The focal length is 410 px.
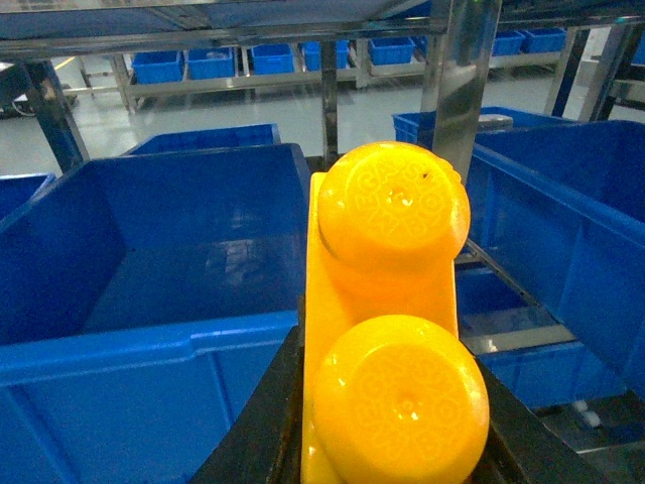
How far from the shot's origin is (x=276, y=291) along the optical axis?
1.978 feet

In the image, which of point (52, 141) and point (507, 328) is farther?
point (52, 141)

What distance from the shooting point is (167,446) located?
1.041 feet

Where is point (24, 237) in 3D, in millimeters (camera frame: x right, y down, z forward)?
(-349, -15, 462)

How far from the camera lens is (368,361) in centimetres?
6.2

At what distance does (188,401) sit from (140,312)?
0.33 meters

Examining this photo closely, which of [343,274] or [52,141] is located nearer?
[343,274]

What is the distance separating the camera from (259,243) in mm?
723

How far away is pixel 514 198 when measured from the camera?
1.843 ft

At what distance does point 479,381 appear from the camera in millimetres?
64

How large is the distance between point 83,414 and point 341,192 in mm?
307

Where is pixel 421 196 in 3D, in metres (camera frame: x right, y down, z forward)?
(0.014, -0.009, 0.064)

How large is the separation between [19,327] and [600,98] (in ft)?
4.41

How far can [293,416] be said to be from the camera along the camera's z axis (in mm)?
71

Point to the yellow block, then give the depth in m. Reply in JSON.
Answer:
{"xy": [388, 304], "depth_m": 0.075}

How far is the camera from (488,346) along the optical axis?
0.51m

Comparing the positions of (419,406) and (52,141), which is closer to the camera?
(419,406)
